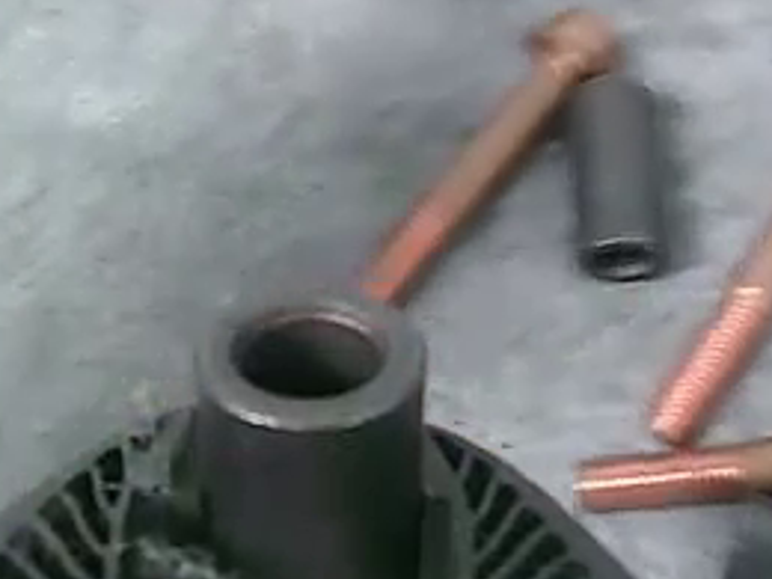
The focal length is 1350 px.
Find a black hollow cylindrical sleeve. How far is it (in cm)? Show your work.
Pixel: (337, 494)
Endpoints: (200, 510), (420, 510)
Apparent span = 420 − 200 = 220 px
Physical span ≈ 1.9 cm
Distance from the camera = focal length × physical span / apparent span = 1350 × 1.9 / 220 = 11.7 cm
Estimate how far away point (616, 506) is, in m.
0.222
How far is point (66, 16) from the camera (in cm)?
29.3
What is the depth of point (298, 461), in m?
0.108
